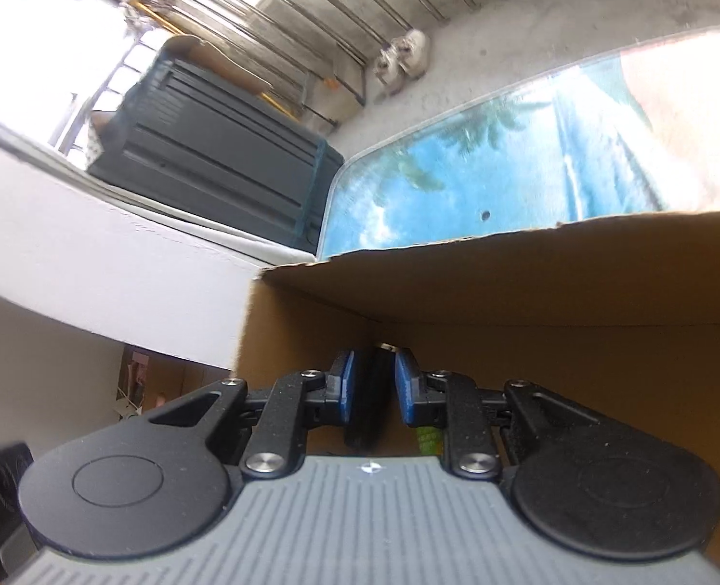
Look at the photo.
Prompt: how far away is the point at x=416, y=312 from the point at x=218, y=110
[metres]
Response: 1.014 metres

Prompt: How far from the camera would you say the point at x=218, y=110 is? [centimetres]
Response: 92.4 centimetres

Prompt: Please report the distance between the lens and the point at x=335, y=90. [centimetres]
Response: 136.7 centimetres

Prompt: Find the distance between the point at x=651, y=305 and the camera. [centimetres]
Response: 12.0 centimetres

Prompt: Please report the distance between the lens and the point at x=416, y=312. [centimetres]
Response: 21.0 centimetres

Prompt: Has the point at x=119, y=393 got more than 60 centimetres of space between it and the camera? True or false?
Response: True

